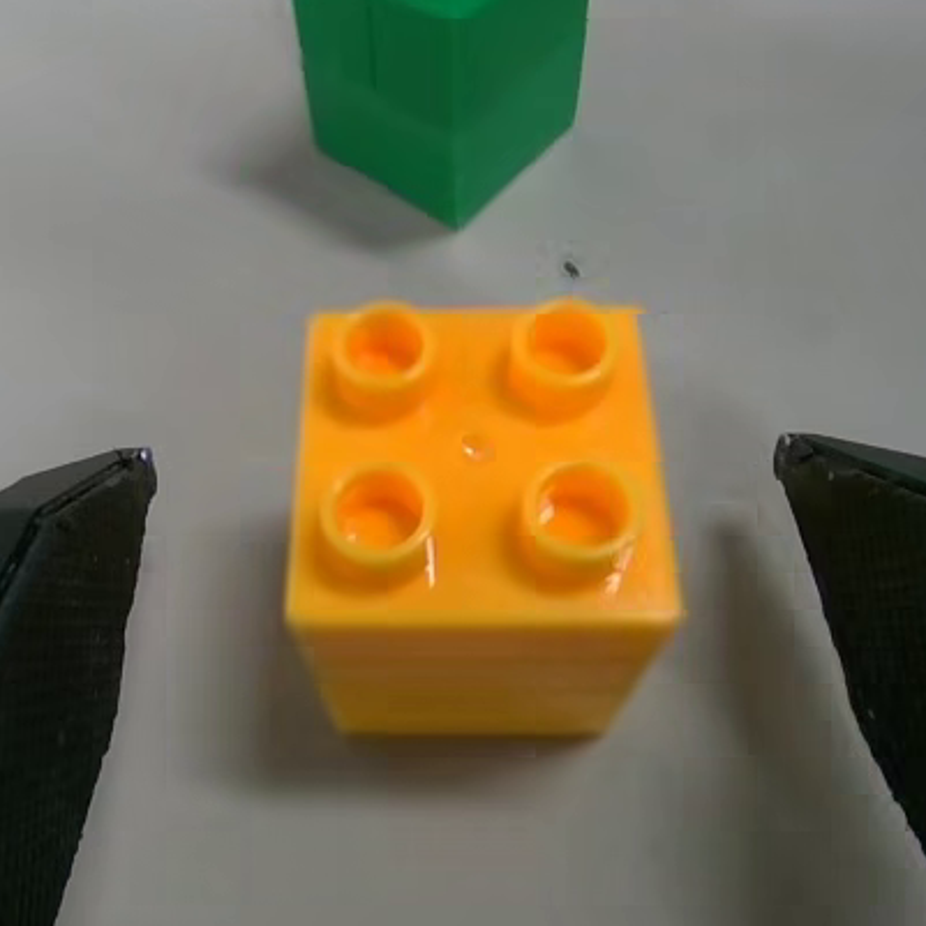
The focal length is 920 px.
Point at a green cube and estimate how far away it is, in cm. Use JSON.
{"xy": [444, 33], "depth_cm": 11.2}
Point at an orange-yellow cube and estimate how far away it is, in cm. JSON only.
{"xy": [481, 553], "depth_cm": 7.7}
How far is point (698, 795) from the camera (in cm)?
9.2
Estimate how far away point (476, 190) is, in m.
0.135
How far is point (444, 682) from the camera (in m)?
0.085
